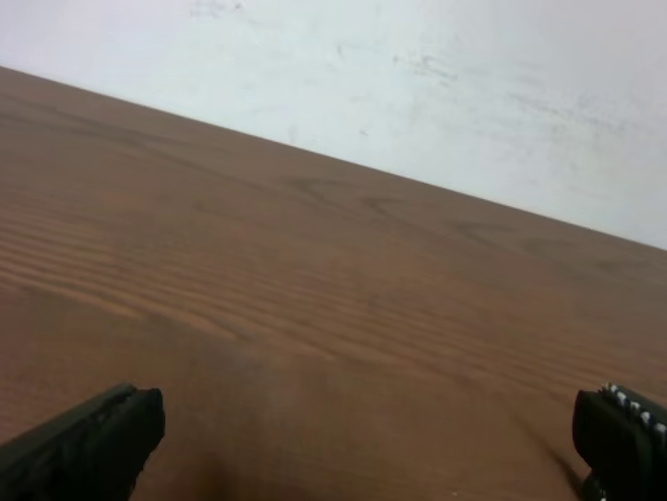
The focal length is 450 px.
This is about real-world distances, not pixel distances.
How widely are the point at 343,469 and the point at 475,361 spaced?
147mm

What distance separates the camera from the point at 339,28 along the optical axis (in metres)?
0.515

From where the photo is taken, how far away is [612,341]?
41.1cm

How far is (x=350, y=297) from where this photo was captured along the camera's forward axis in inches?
14.93

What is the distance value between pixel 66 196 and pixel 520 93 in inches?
19.46

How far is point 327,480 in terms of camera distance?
24.8cm

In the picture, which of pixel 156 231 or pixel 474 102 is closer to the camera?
pixel 156 231

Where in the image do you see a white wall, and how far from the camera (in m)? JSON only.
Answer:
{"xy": [481, 70], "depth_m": 0.521}

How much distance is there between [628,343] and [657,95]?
0.317 meters

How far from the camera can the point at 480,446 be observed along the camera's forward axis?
0.285m

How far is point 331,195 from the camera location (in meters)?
0.519

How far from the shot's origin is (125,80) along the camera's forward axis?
0.586 metres

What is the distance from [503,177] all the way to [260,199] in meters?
0.328

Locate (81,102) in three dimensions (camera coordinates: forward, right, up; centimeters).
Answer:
(56.5, -30.1, 17.8)

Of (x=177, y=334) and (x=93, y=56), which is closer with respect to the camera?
(x=177, y=334)

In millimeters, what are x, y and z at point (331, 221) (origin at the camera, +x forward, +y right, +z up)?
(472, -1, 30)

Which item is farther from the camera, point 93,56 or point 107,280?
point 93,56

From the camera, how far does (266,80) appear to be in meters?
0.558
